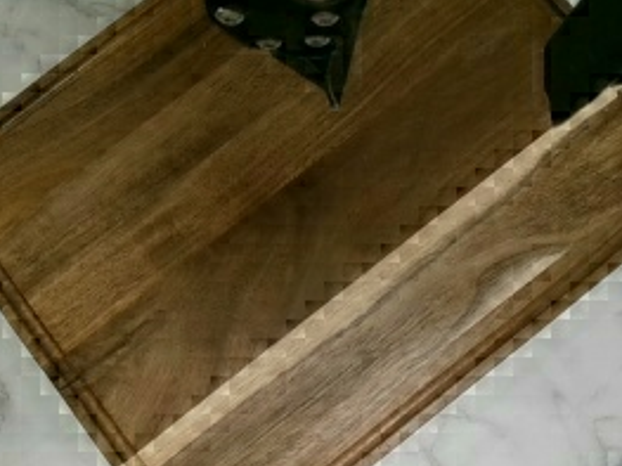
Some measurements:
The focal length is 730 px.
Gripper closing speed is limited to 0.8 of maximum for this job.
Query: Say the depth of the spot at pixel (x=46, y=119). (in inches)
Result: Roughly 18.2 in from the viewpoint.
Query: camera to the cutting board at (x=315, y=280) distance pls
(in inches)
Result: Around 17.3 in.
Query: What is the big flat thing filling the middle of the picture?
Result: A wooden cutting board
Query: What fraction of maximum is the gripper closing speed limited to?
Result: The gripper closing speed is limited to 0.8 of maximum.
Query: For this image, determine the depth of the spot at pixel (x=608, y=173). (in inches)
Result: That's 17.6 in.
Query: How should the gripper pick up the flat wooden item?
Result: Grip it firmly by an edge
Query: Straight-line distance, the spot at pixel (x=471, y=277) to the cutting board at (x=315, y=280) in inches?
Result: Straight line: 3.7 in.
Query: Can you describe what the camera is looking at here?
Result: The camera looks down at a brown wooden board with visible grain and a pale stripe running diagonally across it. It rests on a light, marble-like surface that shows at the corners. Dark parts, one with several metallic round fasteners, reach in from the top and the upper right.
